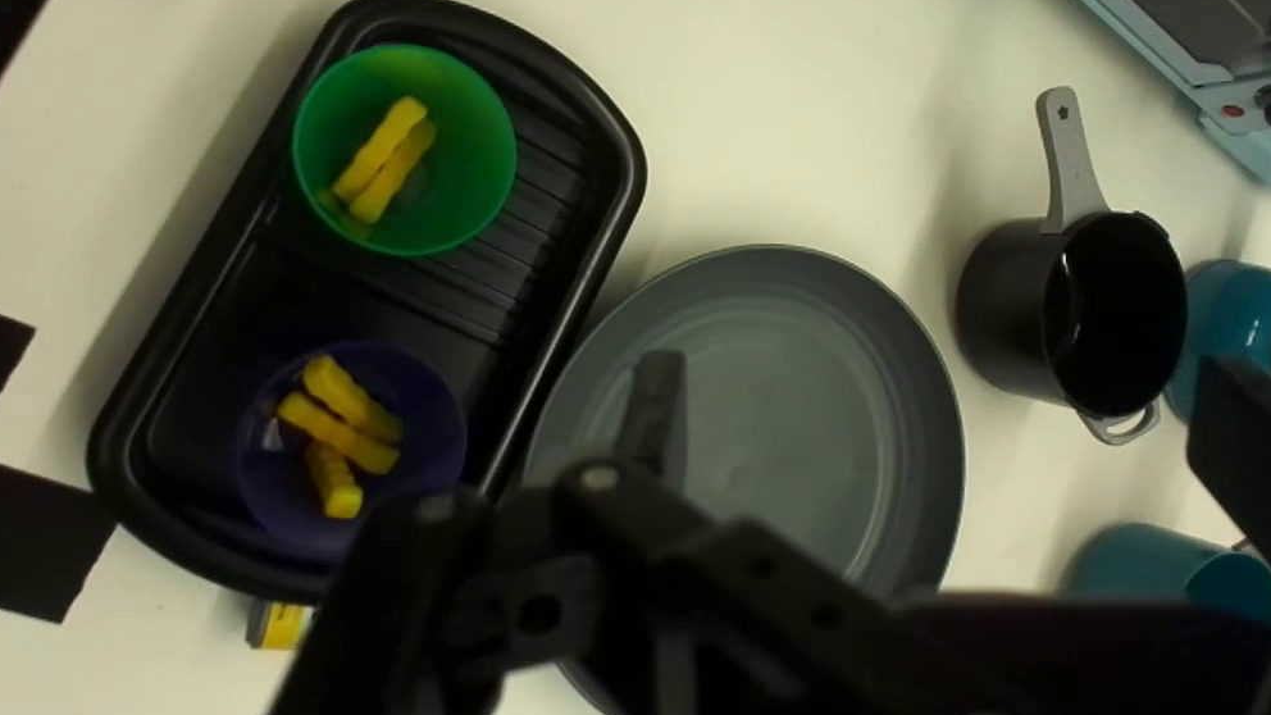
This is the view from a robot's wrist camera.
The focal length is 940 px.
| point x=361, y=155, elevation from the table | 2.6 centimeters |
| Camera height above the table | 44.7 centimeters |
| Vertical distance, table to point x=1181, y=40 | 5.6 centimeters |
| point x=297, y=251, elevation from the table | 0.0 centimeters |
